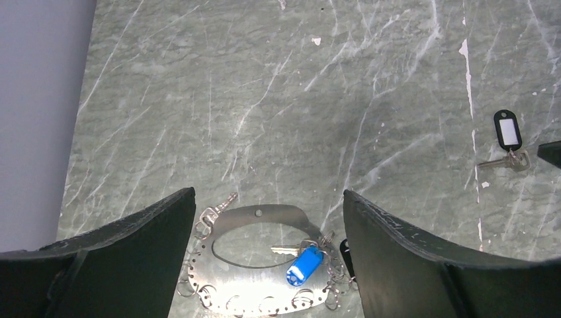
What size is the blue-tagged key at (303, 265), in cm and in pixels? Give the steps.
Real size ~ 4.9 cm
Edges: (289, 283), (318, 249)
Size in the image = sqrt((318 - 289)**2 + (283 - 249)**2) = 45 px
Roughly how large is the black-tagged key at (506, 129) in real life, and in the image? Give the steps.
Real size ~ 4.8 cm
Edges: (502, 110), (512, 150)
Size in the image = sqrt((512 - 502)**2 + (150 - 110)**2) = 41 px
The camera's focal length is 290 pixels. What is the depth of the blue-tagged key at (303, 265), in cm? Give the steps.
Distance from the camera = focal length * real size / size in the image = 290 * 4.9 / 45 = 31.6 cm
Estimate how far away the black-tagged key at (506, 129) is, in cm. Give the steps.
Distance from the camera = focal length * real size / size in the image = 290 * 4.8 / 41 = 34.0 cm
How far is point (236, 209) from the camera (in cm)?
33.9
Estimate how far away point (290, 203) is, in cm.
33.3
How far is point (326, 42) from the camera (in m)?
0.363
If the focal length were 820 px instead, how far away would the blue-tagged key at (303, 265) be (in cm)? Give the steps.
Distance from the camera = focal length * real size / size in the image = 820 * 4.9 / 45 = 89.3 cm
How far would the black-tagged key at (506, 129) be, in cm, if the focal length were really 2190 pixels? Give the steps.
Distance from the camera = focal length * real size / size in the image = 2190 * 4.8 / 41 = 256.4 cm
